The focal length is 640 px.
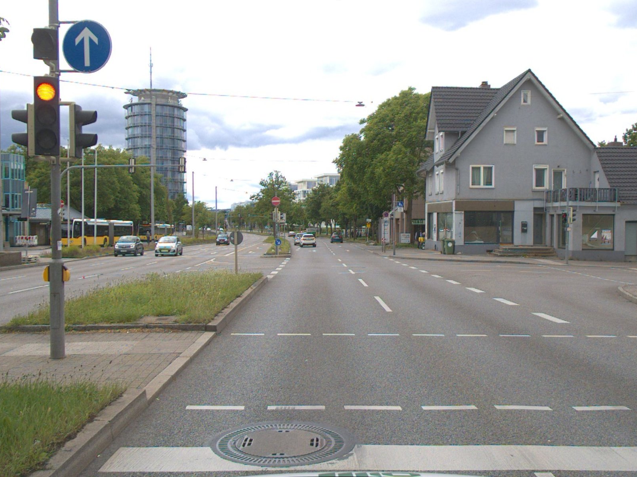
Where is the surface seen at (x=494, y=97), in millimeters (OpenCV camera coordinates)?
(13322, -10176, 48284)

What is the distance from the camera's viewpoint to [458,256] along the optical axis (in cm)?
4065

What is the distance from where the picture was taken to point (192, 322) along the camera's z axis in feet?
32.2

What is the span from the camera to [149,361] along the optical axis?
25.0ft

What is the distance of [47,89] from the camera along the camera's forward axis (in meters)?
7.39

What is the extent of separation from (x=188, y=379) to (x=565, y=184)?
136 ft

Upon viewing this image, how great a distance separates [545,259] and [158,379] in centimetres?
3606

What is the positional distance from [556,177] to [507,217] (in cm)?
428

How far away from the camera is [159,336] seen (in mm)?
9349

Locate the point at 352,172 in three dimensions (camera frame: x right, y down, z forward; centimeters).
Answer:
(338, -617, 6262)

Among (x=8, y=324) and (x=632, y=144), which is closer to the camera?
(x=8, y=324)

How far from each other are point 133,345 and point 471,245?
37.3 metres

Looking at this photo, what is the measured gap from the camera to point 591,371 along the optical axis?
7383mm

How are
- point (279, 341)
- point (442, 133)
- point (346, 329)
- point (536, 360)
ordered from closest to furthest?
point (536, 360), point (279, 341), point (346, 329), point (442, 133)

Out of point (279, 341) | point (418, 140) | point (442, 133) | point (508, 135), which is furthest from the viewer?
point (418, 140)

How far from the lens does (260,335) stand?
32.2 ft

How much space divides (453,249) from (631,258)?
11.1 metres

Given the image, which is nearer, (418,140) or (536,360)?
(536,360)

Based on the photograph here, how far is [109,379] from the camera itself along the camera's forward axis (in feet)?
22.0

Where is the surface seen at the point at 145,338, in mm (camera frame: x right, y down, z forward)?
(-2443, 1346, 9175)

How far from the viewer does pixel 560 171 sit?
43903mm

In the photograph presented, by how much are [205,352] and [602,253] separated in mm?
36646
